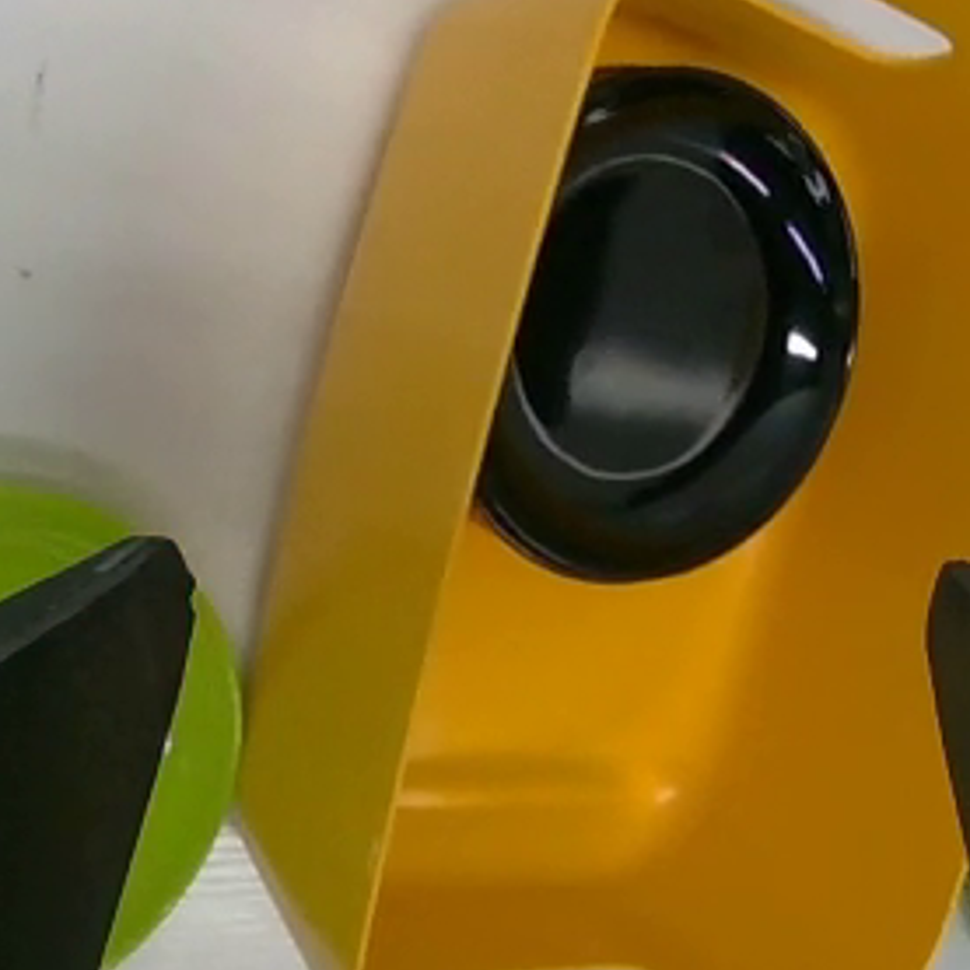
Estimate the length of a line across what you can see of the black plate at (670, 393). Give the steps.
Physical size ~ 14.7 cm
Edges: (622, 580), (754, 90)
Apparent size = sqrt((754 - 622)**2 + (580 - 90)**2) = 507 px
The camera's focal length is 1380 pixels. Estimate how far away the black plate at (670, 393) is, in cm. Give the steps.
Depth = focal length * physical size / apparent size = 1380 * 14.7 / 507 = 40.0 cm
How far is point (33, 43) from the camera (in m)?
0.334
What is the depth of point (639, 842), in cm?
49.0
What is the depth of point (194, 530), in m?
0.382
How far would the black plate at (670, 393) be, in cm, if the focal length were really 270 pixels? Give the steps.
Depth = focal length * physical size / apparent size = 270 * 14.7 / 507 = 7.8 cm
